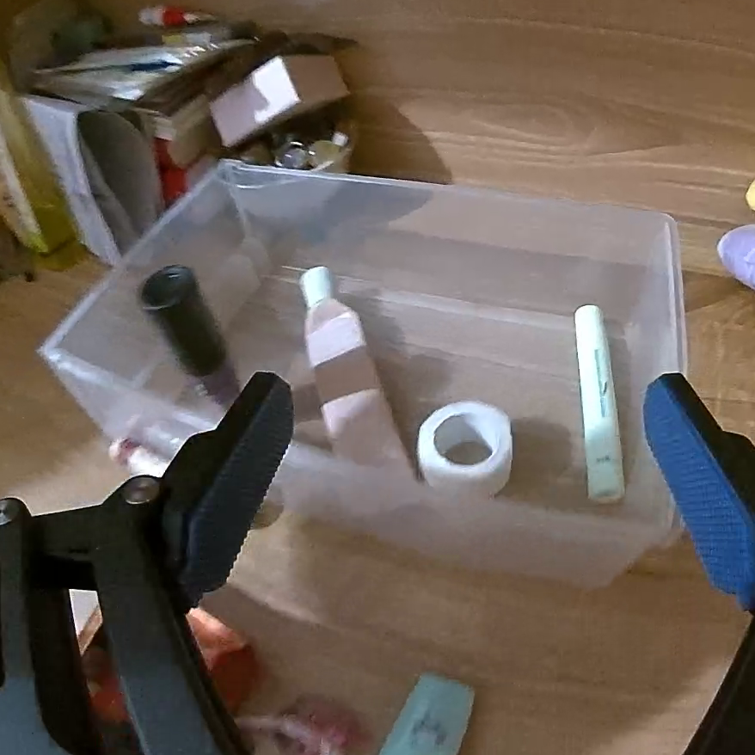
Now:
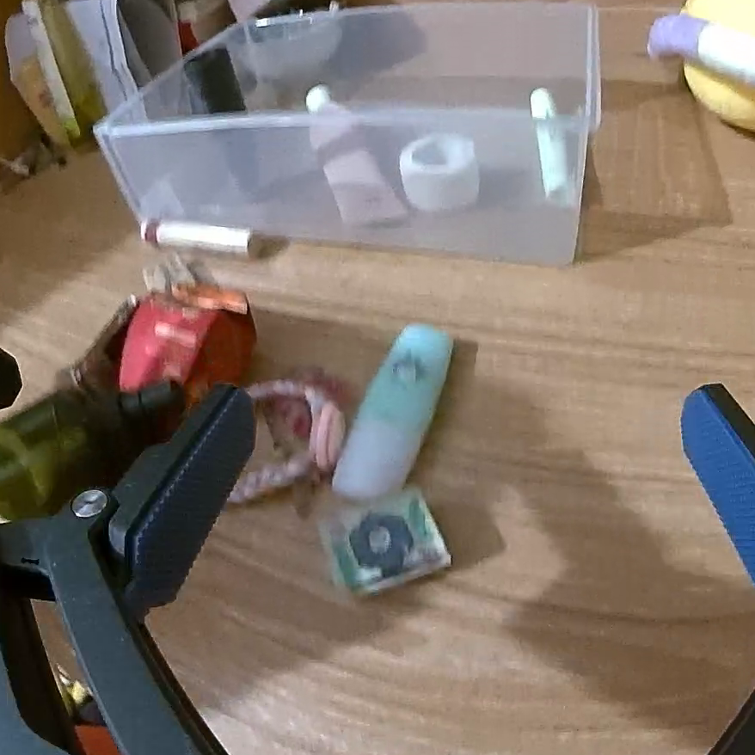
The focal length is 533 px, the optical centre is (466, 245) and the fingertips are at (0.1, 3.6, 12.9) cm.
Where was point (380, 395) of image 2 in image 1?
out of view
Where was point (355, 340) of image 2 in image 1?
[365, 667]
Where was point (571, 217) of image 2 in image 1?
[614, 537]
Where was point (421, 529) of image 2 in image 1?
out of view
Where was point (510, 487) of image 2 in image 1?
out of view
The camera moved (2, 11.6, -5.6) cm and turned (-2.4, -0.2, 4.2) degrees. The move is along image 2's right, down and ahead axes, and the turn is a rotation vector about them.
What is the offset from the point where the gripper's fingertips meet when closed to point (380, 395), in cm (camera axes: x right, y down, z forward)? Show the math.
In image 1: out of view, so can't triangulate
Depth by eye ≈ 17.7 cm
Right of the camera ≈ -3.0 cm
Down from the camera ≈ 5.2 cm
Offset = (right, down, depth) − fingertips = (-3.0, 5.2, 17.7) − (0.1, 3.6, 12.9) = (-3.1, 1.6, 4.8) cm
Between the fingers? no
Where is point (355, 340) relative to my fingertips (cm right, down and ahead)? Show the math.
In image 1: (365, 667)
Lens distortion: too large to triangulate
Depth by eye ≈ 21.4 cm
Right of the camera ≈ -4.6 cm
Down from the camera ≈ 4.0 cm
Offset = (right, down, depth) − fingertips = (-4.6, 4.0, 21.4) − (0.1, 3.6, 12.9) = (-4.7, 0.4, 8.5) cm
Between the fingers? no
